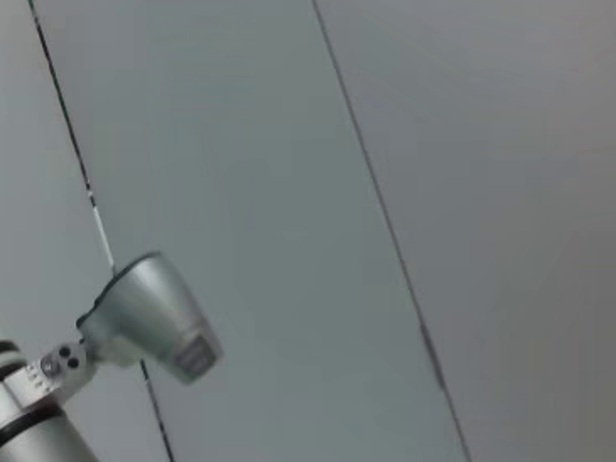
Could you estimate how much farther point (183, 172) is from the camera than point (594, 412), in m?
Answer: Approximately 0.288 m.
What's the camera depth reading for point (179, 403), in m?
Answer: 1.011 m or so.
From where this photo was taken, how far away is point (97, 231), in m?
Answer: About 1.067 m from the camera.
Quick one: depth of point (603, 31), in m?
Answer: I'd estimate 0.599 m.
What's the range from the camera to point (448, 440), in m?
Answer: Point (448, 440) sits about 0.747 m away.
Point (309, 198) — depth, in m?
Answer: The depth is 0.813 m.
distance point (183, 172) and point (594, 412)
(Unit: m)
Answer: They're about 0.444 m apart.
